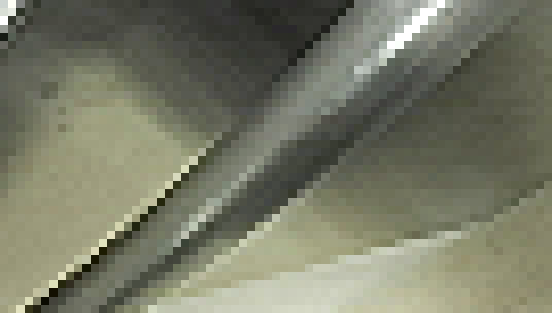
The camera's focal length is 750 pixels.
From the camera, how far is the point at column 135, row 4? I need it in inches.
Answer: 8.7
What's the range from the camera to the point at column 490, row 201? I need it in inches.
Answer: 31.3
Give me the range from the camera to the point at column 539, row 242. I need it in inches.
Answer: 36.2
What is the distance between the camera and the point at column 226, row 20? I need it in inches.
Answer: 9.3
